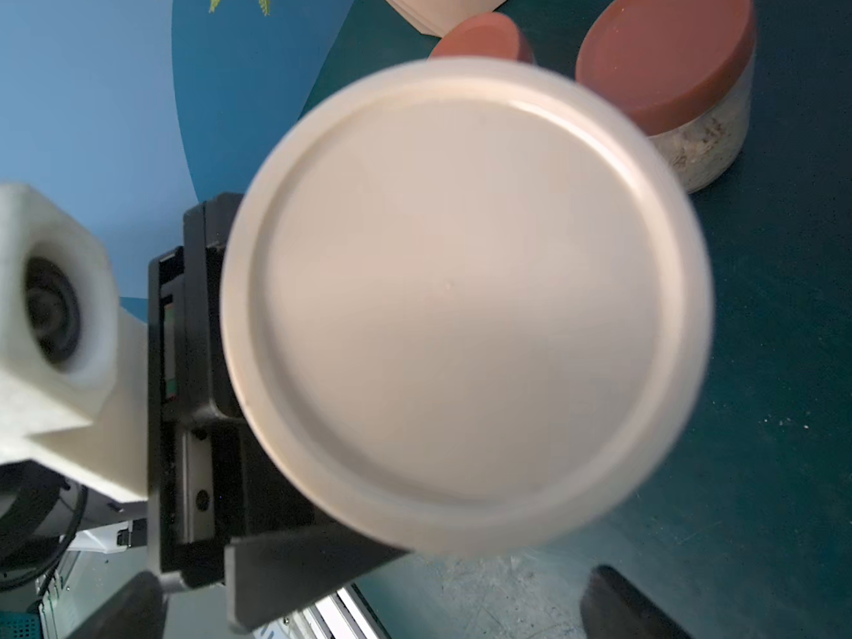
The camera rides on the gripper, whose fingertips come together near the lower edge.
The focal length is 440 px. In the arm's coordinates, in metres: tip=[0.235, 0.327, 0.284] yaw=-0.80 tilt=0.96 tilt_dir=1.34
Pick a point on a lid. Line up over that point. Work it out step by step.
Lid: at (466, 303)
Where the gripper would land: (604, 528)
Offset right in the picture ≈ 0.040 m (as if seen from straight overhead; perspective puts the point's pixel left of the landing spot)
Offset up in the picture ≈ 0.046 m
Picture right, in the arm's axes = (cos(yaw), sin(yaw)) = (cos(-0.80), sin(-0.80)) = (0.697, -0.717)
Picture up, in the arm's axes = (-sin(yaw), cos(yaw)) = (0.717, 0.697)
Move = offset right × picture right + offset up × picture up = 0.040 × (0.697, -0.717) + 0.046 × (0.717, 0.697) = (0.061, 0.003) m
Goal = tip + move = (0.235, 0.327) + (0.061, 0.003) = (0.296, 0.330) m
Distance to move = √(0.061² + 0.003²) = 0.061 m
Already lined up (within 0.02 m)? 0.061 ≥ 0.02, so no
